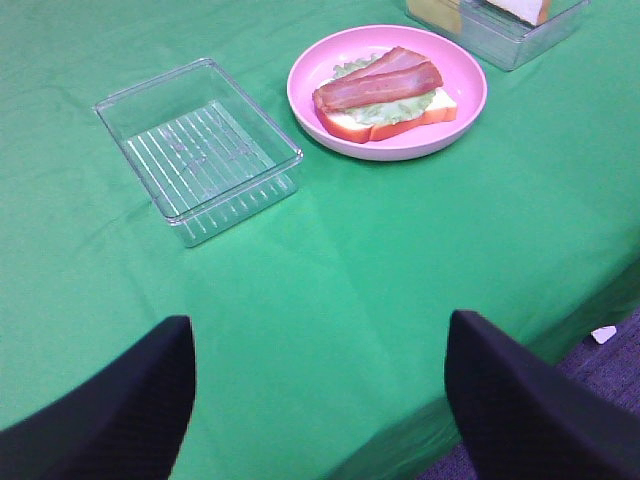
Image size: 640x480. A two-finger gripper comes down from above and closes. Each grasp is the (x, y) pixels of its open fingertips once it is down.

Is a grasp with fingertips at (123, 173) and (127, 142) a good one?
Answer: No

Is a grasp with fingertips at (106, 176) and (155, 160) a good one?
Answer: Yes

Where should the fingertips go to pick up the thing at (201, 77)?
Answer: [[236, 138], [283, 125]]

